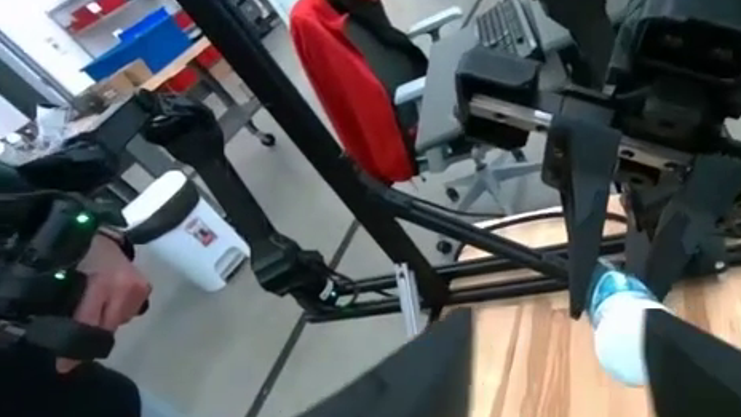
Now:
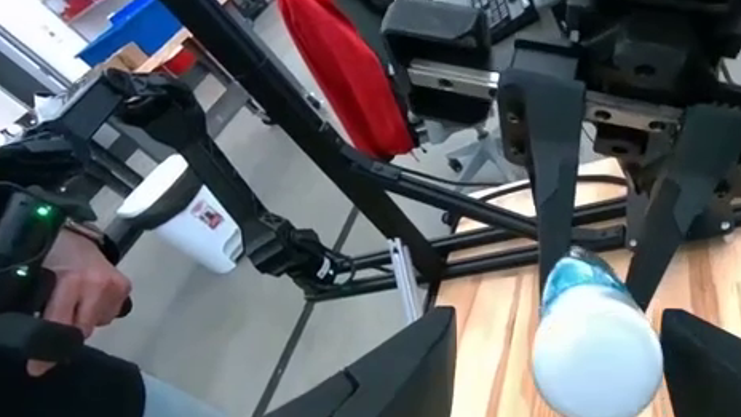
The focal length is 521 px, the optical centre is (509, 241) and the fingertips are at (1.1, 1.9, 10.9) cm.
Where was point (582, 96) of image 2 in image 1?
[618, 140]
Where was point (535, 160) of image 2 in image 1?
[575, 186]
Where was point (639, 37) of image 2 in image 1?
[665, 98]
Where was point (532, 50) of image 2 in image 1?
[579, 99]
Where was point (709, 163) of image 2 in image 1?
[712, 202]
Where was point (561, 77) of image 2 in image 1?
[602, 123]
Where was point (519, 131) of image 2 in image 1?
[561, 163]
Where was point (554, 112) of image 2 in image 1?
[595, 150]
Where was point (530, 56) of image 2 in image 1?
[577, 104]
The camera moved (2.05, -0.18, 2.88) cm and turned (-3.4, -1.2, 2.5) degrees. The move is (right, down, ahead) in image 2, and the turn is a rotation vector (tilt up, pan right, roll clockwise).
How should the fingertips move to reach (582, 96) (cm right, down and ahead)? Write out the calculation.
In image 1: (618, 140)
Lens distortion: small
With the camera's turn undone = (618, 140) rotated by (3.4, 1.2, -2.5) degrees = (626, 102)
Shift in x = 626 - 582 = 44 px
Pixels from centre = 626 - 509 = 117 px
Depth = (focal length * move right - pixels from centre * move ahead) / shift = (521 * 2.05 - 117 * 2.88) / 44 = (1068.05 - 336.96) / 44 = 731.09 / 44 = 16.6 cm
Right of the camera = (x - centre x) * depth / focal length = (582 - 509) * 16.6 / 521 = 2.3 cm
Down from the camera = (y - centre y) * depth / focal length = (96 - 241) * 16.6 / 521 = -4.6 cm
From the fingertips = (right, down, depth) - fingertips = (2.3, -4.6, 16.6) - (1.1, 1.9, 10.9) = (1.2, -6.5, 5.7) cm
Would closing now pinch that exact spot? no
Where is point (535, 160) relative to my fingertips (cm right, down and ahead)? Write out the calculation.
In image 1: (575, 186)
Lens distortion: small
With the camera's turn undone = (575, 186) rotated by (3.4, 1.2, -2.5) degrees = (584, 151)
Shift in x = 584 - 535 = 49 px
Pixels from centre = 584 - 509 = 75 px
Depth = (focal length * move right - pixels from centre * move ahead) / shift = (521 * 2.05 - 75 * 2.88) / 49 = (1068.05 - 216) / 49 = 852.05 / 49 = 17.4 cm
Right of the camera = (x - centre x) * depth / focal length = (535 - 509) * 17.4 / 521 = 0.9 cm
Down from the camera = (y - centre y) * depth / focal length = (160 - 241) * 17.4 / 521 = -2.7 cm
From the fingertips = (right, down, depth) - fingertips = (0.9, -2.7, 17.4) - (1.1, 1.9, 10.9) = (-0.2, -4.6, 6.5) cm
Would closing now pinch that exact spot? no
